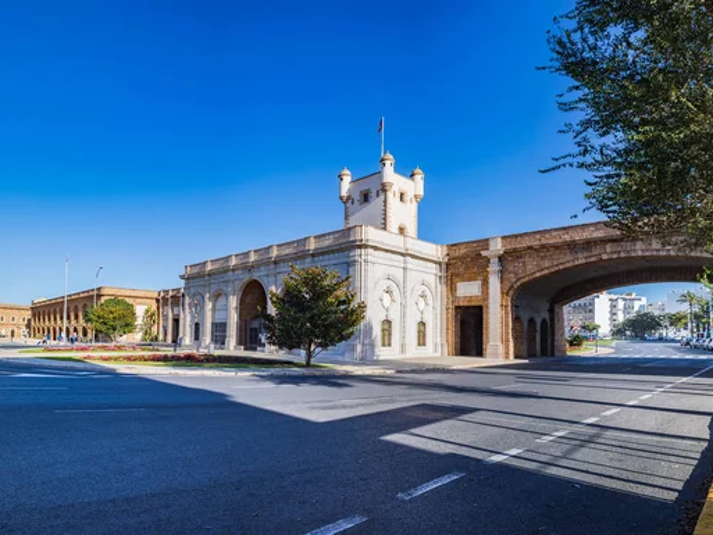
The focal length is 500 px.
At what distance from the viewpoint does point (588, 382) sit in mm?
17983

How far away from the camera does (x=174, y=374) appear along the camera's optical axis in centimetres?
1828

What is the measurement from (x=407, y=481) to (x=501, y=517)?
1219 mm

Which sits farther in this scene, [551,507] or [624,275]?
[624,275]

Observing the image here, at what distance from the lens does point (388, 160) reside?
40.3m

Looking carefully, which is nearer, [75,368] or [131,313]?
[75,368]

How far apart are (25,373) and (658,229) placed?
1987 cm

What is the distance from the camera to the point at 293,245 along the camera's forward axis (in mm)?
36837

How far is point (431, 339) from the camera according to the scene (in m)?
36.4

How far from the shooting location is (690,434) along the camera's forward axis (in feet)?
28.3

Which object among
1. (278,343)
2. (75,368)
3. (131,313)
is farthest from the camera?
(131,313)

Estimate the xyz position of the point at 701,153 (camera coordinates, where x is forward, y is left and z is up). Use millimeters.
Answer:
(7694, -5192, 1717)

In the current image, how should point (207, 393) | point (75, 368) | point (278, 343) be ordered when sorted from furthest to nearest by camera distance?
1. point (278, 343)
2. point (75, 368)
3. point (207, 393)

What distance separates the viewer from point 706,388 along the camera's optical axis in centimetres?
1611

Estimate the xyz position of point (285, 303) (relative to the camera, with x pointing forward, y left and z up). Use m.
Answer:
(23.78, 3.38, -1.72)

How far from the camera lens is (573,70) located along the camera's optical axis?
9002 mm

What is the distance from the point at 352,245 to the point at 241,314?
15638 millimetres

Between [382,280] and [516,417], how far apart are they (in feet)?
75.3

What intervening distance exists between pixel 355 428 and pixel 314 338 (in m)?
14.8

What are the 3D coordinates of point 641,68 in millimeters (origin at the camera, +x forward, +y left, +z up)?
(8405, -4701, 3282)

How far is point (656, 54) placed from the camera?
8.11m

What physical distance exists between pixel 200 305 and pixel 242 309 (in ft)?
23.0

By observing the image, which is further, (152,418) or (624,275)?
(624,275)
